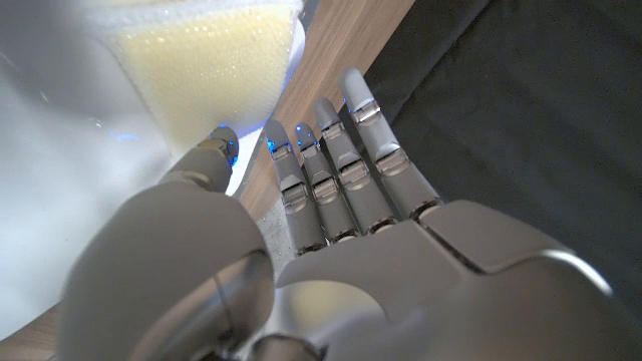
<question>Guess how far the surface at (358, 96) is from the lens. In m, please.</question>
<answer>0.124 meters</answer>
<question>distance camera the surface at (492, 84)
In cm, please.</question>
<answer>32.8 centimeters</answer>
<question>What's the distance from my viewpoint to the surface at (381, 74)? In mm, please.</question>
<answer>409 millimeters</answer>
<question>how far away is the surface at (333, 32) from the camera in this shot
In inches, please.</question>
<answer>8.7 inches</answer>
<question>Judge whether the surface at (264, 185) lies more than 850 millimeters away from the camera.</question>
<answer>no</answer>
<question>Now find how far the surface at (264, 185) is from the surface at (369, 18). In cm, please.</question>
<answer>32.1 centimeters</answer>
